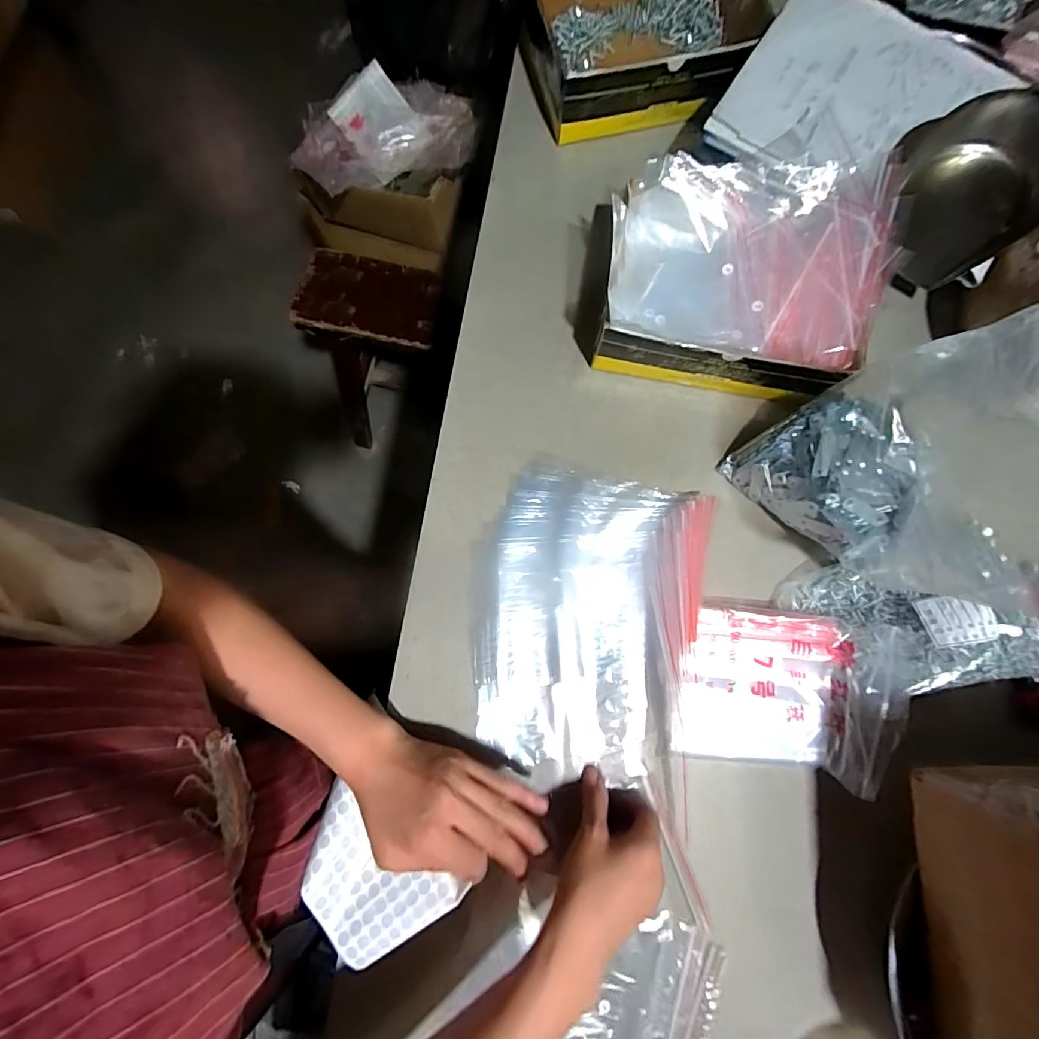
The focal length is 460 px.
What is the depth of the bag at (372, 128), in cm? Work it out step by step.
Endpoints: (304, 128), (476, 128)
Actual size ≈ 31.3 cm
Size in the image = 476 - 304 = 172 px
Distance from the camera = focal length * actual size / size in the image = 460 * 31.3 / 172 = 83.7 cm
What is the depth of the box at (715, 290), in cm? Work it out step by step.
Endpoints: (582, 274), (891, 274)
Actual size ≈ 31.7 cm
Size in the image = 891 - 582 = 309 px
Distance from the camera = focal length * actual size / size in the image = 460 * 31.7 / 309 = 47.2 cm
